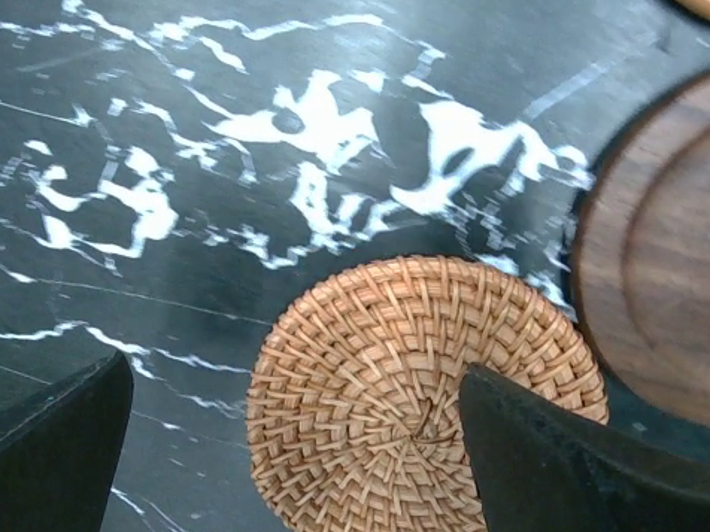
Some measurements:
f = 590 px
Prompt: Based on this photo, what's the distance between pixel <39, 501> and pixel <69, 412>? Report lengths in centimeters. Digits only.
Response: 1.8

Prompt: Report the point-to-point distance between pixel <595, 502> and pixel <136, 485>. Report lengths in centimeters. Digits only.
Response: 14.6

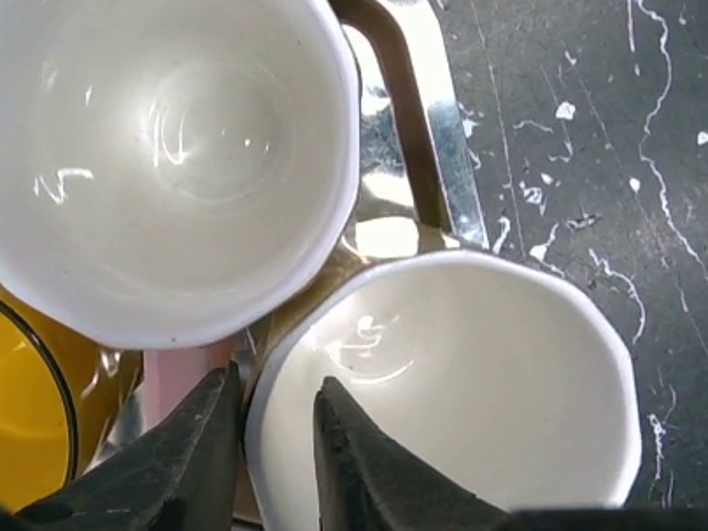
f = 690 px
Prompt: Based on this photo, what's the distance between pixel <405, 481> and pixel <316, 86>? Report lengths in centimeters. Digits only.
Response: 8.0

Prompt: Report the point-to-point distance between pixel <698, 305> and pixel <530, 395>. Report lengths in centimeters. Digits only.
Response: 12.5

